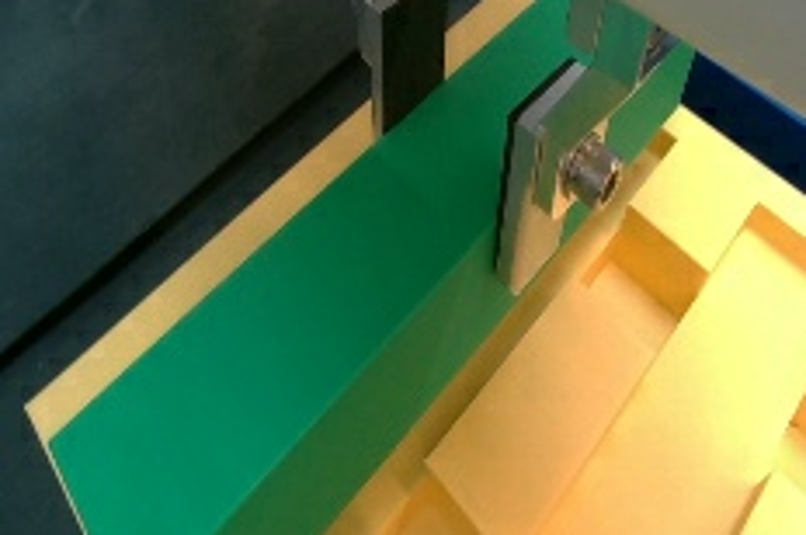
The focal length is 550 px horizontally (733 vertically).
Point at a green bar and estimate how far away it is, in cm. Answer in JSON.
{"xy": [217, 460], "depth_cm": 10.4}
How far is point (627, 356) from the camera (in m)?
0.17
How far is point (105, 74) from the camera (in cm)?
24.4
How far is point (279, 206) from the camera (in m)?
0.20
